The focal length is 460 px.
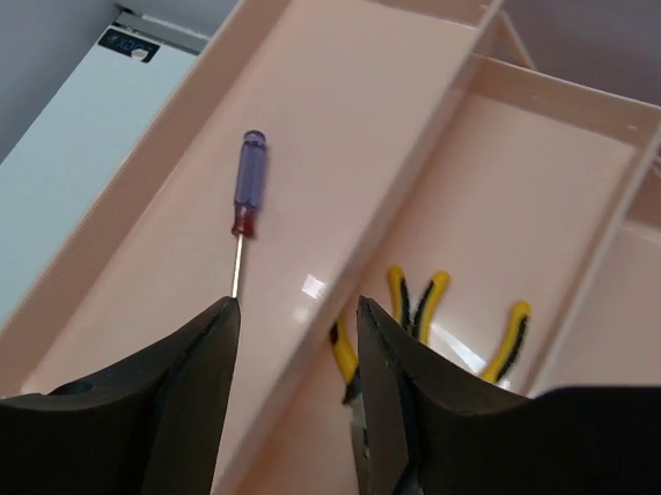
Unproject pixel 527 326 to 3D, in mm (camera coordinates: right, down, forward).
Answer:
(129, 52, 299)

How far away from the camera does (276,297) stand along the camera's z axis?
27.6 cm

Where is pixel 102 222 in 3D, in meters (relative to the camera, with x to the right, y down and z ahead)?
(-0.149, -0.016, 0.290)

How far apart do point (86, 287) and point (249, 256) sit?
0.379 ft

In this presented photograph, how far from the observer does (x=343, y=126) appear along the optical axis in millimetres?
309

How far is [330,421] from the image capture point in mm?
305

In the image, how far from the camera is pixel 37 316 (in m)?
0.276

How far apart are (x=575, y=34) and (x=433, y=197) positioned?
0.169m

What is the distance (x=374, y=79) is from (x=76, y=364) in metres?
0.277

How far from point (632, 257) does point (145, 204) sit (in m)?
0.427

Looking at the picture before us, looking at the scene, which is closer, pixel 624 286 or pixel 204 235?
pixel 204 235

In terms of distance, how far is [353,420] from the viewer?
29.8 cm

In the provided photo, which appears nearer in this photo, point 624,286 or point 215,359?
point 215,359

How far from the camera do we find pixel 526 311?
0.986 ft

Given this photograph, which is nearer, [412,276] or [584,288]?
[584,288]

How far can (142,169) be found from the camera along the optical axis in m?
0.301

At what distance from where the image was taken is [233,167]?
316 mm
